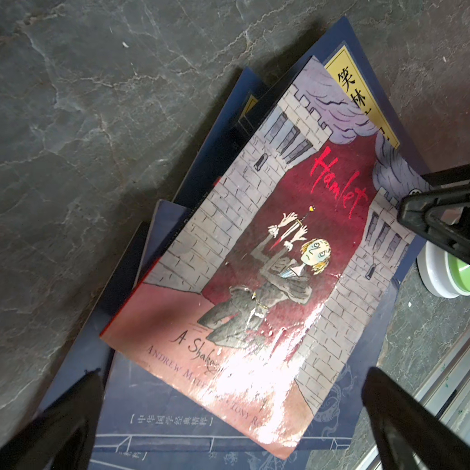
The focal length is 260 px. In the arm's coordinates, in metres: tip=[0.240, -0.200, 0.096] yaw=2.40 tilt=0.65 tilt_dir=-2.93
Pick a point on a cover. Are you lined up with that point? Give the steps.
Cover: at (242, 320)
Where the gripper would land if lowered vertically: (193, 336)
Offset right in the image ≈ 0.029 m
Offset up in the image ≈ 0.006 m
Image right, in the arm's axes = (cos(yaw), sin(yaw)) = (cos(2.40), sin(2.40)) = (-0.737, 0.675)
Image up, in the arm's axes = (-sin(yaw), cos(yaw)) = (-0.675, -0.737)
Move = offset right × image right + offset up × image up = 0.029 × (-0.737, 0.675) + 0.006 × (-0.675, -0.737) = (-0.025, 0.015) m
New position = tip + move = (0.240, -0.200) + (-0.025, 0.015) = (0.215, -0.185) m
Length of the move = √((-0.025)² + 0.015²) = 0.029 m
Lined up (within 0.02 m)? 0.029 ≥ 0.02, so no
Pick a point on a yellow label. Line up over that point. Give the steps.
Yellow label: at (342, 69)
Where the gripper would land if lowered vertically: (193, 336)
Offset right in the image ≈ 0.120 m
Offset up in the image ≈ 0.176 m
Image right, in the arm's axes = (cos(yaw), sin(yaw)) = (cos(2.40), sin(2.40)) = (-0.737, 0.675)
Image up, in the arm's axes = (-sin(yaw), cos(yaw)) = (-0.675, -0.737)
Move = offset right × image right + offset up × image up = 0.120 × (-0.737, 0.675) + 0.176 × (-0.675, -0.737) = (-0.207, -0.049) m
New position = tip + move = (0.240, -0.200) + (-0.207, -0.049) = (0.033, -0.249) m
Length of the move = √((-0.207)² + (-0.049)²) = 0.213 m
Lined up before the move (within 0.02 m)? 0.213 ≥ 0.02, so no
